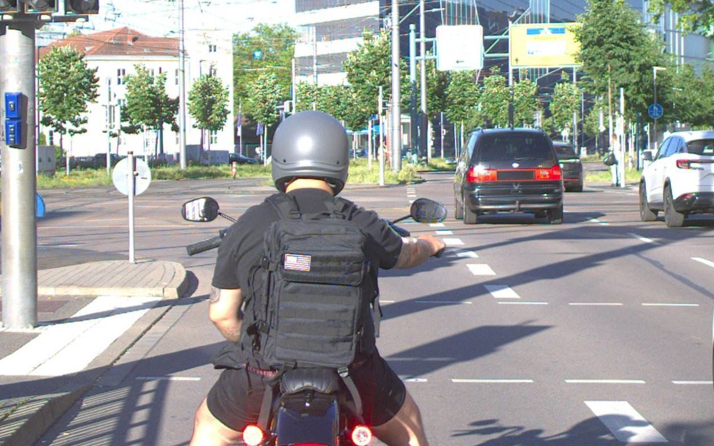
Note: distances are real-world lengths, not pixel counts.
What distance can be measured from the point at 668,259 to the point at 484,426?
1411 centimetres

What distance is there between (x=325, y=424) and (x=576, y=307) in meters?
12.3

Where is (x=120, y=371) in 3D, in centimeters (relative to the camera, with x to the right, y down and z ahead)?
(-153, 95, 1269)

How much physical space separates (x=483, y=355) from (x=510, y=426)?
325cm

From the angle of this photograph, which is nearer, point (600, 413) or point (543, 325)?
point (600, 413)

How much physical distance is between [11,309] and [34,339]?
2.53 meters

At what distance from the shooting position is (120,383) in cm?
1209

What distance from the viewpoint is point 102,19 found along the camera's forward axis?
1502 cm

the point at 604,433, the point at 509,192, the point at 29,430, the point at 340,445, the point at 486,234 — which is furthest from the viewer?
the point at 509,192

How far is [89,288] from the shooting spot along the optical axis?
18215 mm

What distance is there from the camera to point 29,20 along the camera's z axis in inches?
585

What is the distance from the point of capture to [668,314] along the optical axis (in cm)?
1730

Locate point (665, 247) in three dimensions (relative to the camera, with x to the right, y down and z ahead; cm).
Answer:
(421, 33, 2663)

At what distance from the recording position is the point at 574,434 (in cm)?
1030

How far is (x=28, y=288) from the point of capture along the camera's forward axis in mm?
18241

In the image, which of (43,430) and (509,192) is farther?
(509,192)

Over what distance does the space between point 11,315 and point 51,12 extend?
2.84 m

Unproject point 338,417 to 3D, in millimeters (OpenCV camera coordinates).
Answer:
(-55, 582, 5915)

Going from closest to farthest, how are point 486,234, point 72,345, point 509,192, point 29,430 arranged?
point 29,430 → point 72,345 → point 486,234 → point 509,192

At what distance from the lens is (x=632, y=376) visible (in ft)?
41.6

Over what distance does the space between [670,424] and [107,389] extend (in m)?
3.41

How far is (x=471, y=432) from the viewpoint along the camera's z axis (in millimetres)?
10240
